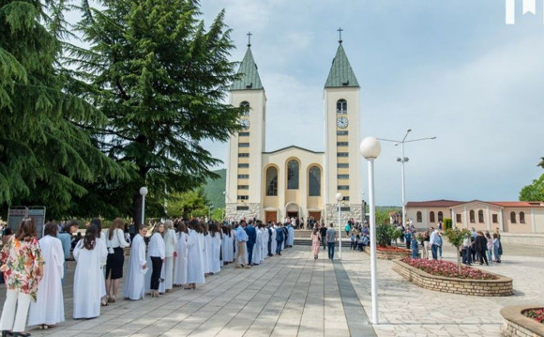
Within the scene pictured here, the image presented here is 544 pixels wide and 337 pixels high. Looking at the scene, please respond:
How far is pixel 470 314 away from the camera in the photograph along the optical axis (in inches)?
307

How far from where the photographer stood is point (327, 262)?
18.4 m

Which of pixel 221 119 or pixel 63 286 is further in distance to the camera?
pixel 221 119

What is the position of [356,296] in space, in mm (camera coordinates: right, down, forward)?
(2078, 3124, 9636)

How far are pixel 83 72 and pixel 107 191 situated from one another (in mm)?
5063

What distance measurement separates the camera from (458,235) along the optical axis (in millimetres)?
12507

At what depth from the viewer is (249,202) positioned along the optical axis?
180ft

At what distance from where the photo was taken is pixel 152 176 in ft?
54.2

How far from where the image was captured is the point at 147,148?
16.2m

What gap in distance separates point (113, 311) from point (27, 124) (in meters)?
4.20

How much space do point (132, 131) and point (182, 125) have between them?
203 centimetres

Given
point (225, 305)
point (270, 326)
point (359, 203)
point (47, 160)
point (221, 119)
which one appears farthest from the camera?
point (359, 203)

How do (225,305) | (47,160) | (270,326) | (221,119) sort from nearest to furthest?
(270,326)
(225,305)
(47,160)
(221,119)

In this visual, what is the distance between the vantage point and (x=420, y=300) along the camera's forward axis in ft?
29.8

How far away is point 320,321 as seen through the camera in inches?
273

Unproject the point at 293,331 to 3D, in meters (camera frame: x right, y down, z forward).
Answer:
(0.33, 2.57, 6.18)

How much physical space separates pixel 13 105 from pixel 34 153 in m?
2.10

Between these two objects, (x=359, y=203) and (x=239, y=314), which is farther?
(x=359, y=203)

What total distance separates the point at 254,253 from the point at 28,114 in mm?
11082

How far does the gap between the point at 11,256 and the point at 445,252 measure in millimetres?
26098

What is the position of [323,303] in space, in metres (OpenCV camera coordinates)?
(1.12, 2.97, 8.64)

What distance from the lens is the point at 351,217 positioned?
5172 cm

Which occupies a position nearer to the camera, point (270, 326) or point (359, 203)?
point (270, 326)
